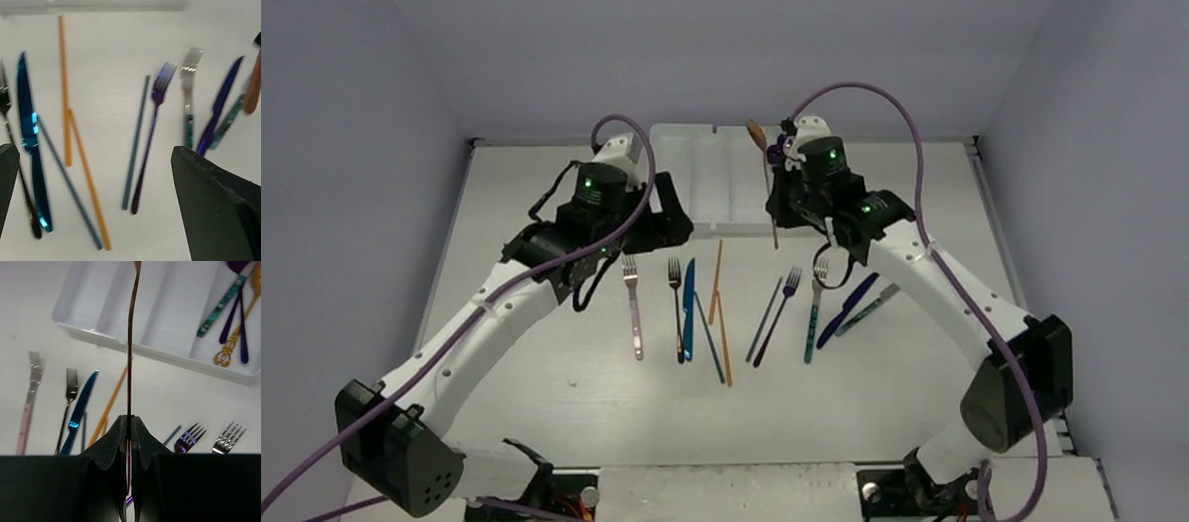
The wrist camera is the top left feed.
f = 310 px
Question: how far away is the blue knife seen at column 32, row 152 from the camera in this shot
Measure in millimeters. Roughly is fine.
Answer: I'd estimate 359 millimetres.

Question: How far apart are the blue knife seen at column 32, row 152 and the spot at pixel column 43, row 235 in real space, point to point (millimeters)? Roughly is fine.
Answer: Somewhere around 101 millimetres.

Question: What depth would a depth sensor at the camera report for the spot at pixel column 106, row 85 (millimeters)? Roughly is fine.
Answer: Maybe 408 millimetres.

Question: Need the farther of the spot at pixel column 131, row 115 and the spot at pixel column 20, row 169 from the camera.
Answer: The spot at pixel column 131, row 115 is deeper.

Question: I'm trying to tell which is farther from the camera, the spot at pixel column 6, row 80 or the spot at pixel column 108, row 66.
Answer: The spot at pixel column 108, row 66 is the farther one.

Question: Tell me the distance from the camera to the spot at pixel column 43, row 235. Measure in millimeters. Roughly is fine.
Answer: That's 366 millimetres.

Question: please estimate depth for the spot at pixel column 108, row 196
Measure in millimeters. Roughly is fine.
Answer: That's 408 millimetres.

